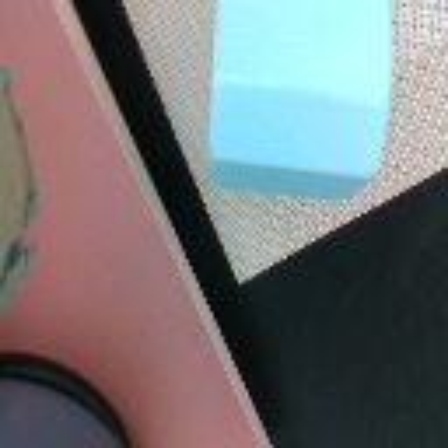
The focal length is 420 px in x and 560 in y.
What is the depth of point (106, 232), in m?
0.163
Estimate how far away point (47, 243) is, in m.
0.163
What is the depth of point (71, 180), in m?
0.154
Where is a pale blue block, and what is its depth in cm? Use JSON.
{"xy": [299, 96], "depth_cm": 10.9}
